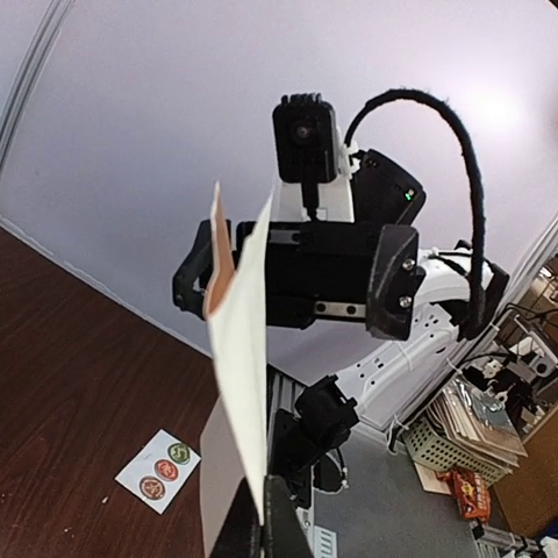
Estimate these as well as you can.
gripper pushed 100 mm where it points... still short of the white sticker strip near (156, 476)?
yes
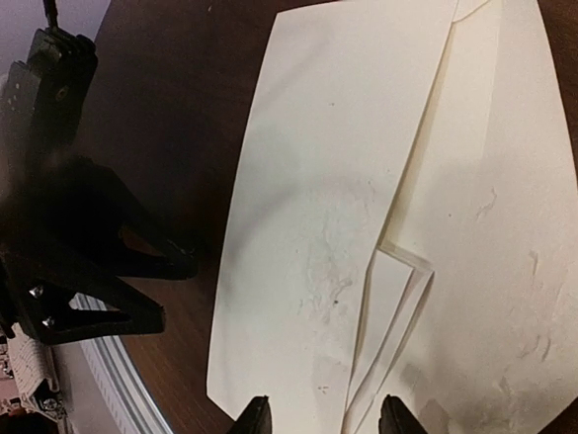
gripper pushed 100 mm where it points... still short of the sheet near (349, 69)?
no
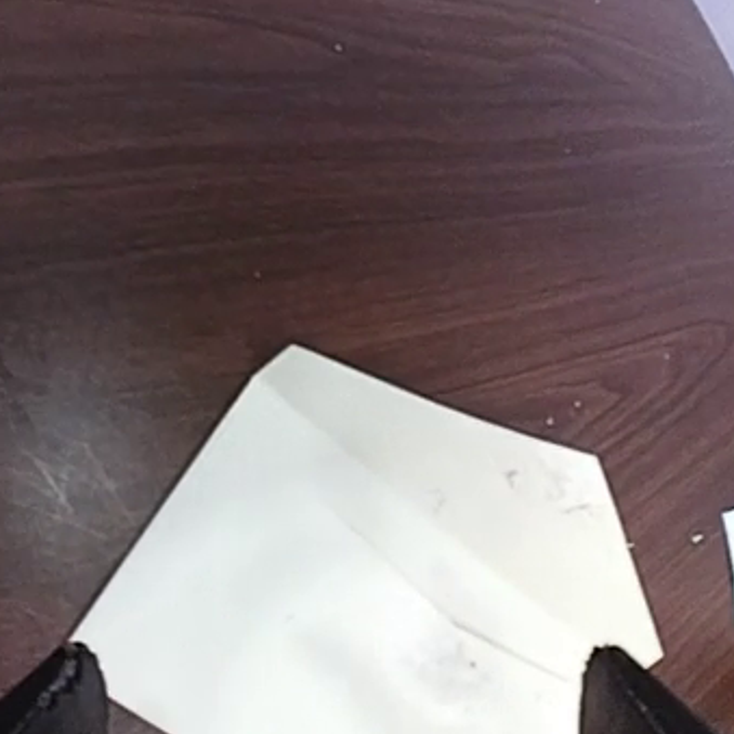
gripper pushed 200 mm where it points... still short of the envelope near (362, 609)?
no
